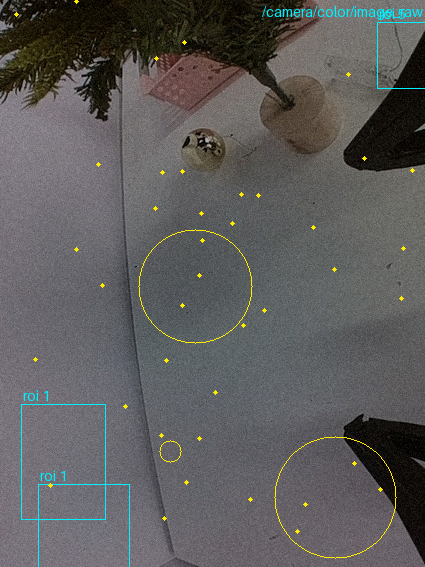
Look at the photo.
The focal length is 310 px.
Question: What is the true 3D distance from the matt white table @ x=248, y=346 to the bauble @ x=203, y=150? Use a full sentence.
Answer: The straight-line distance between the matt white table @ x=248, y=346 and the bauble @ x=203, y=150 is 23.7 cm.

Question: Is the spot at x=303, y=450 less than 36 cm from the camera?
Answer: yes

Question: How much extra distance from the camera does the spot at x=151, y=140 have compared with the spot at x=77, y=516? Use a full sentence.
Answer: The spot at x=151, y=140 is farther from the camera than the spot at x=77, y=516 by 20.4 cm.

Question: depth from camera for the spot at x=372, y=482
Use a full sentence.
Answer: The picture puts the spot at x=372, y=482 at a depth of 21.0 cm.

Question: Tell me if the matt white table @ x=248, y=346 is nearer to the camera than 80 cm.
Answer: yes

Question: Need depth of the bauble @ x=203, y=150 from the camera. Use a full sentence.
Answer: The camera sees the bauble @ x=203, y=150 at a depth of 34.9 cm.

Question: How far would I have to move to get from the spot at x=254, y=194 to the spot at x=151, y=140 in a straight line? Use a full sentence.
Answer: A straight line from the spot at x=254, y=194 to the spot at x=151, y=140 would be 27.3 cm long.

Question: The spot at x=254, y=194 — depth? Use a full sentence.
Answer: The spot at x=254, y=194 lies at roughly 34.0 cm from the camera.

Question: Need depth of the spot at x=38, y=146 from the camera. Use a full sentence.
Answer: Along the camera's viewing axis, the spot at x=38, y=146 is 44.8 cm out.

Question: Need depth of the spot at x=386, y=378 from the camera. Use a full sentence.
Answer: From where the picture was taken, the spot at x=386, y=378 is about 22.4 cm away.

